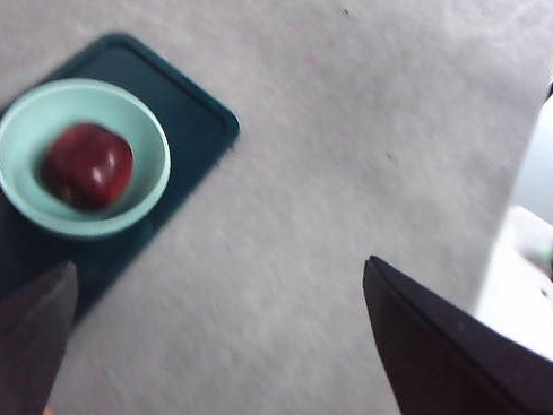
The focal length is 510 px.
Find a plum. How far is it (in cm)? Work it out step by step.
Position in the image: (87, 165)
Opposite edges: (51, 144), (125, 189)
Size in the image = sqrt((125 - 51)^2 + (189 - 144)^2) = 87 px
Physical size ≈ 6.4 cm
Depth = focal length * physical size / size in the image = 510 * 6.4 / 87 = 37.5 cm
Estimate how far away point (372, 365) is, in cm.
40.5
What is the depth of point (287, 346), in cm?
39.5
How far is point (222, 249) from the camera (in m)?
0.423
